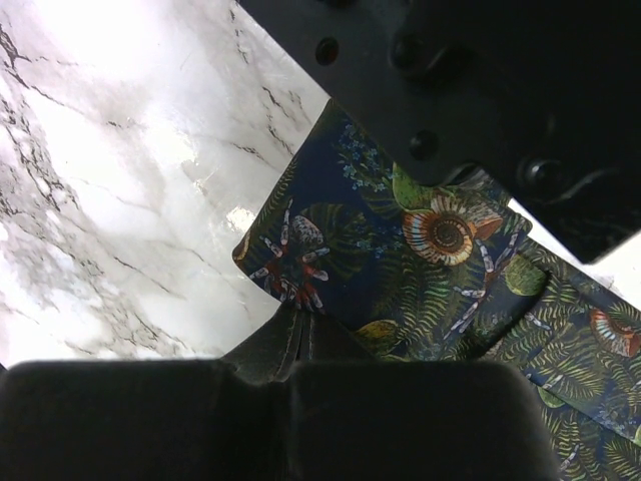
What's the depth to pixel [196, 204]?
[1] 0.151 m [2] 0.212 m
1
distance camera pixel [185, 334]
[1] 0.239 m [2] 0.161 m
2
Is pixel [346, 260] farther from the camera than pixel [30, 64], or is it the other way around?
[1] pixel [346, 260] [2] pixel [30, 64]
2
